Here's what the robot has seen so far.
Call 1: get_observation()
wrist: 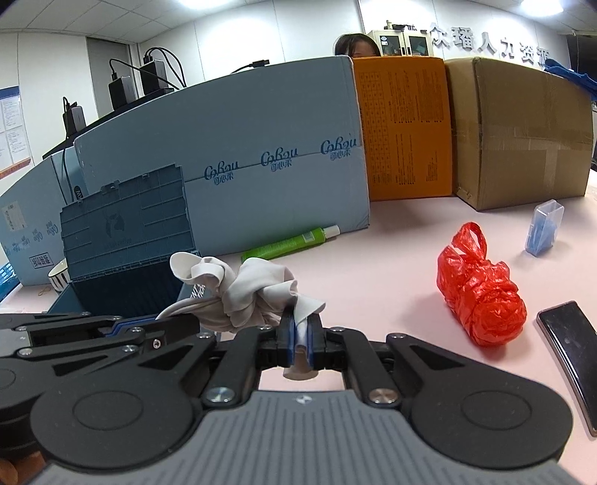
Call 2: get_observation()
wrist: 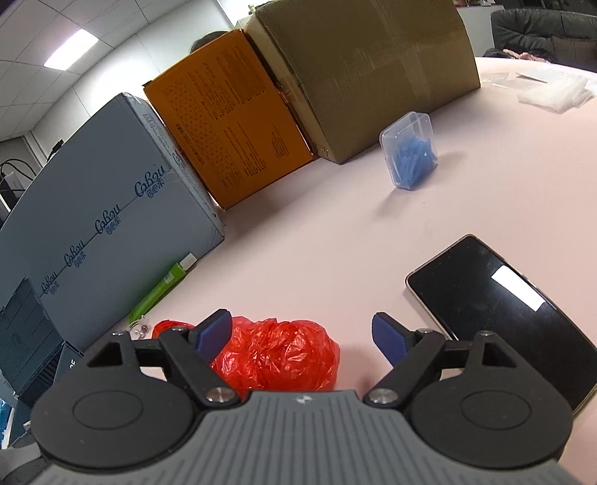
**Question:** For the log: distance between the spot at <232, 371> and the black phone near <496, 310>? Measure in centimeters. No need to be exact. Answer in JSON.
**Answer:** {"estimate_cm": 16}

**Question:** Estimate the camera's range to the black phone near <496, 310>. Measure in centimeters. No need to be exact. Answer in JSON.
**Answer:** {"estimate_cm": 14}

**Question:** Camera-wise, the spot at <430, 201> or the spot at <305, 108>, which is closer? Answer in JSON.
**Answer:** {"estimate": "spot at <430, 201>"}

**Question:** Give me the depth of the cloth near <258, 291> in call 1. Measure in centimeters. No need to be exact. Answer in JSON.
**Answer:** {"estimate_cm": 14}

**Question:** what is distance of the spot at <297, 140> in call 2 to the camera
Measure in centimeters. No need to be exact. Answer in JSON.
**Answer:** {"estimate_cm": 48}

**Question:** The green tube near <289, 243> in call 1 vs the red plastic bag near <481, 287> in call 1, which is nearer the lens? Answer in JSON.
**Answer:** {"estimate": "red plastic bag"}

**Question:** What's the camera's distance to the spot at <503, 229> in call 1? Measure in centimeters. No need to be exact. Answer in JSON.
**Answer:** {"estimate_cm": 38}

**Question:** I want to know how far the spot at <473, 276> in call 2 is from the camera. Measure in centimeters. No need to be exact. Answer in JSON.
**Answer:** {"estimate_cm": 17}

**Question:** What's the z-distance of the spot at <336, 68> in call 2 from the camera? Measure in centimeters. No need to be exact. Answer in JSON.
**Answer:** {"estimate_cm": 35}

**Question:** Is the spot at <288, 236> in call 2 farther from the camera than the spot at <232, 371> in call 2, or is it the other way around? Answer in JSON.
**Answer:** {"estimate": "spot at <288, 236> in call 2"}

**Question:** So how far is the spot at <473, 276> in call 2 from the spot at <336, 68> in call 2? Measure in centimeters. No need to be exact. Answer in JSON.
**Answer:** {"estimate_cm": 35}

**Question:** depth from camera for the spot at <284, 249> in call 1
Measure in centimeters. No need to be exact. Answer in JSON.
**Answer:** {"estimate_cm": 43}

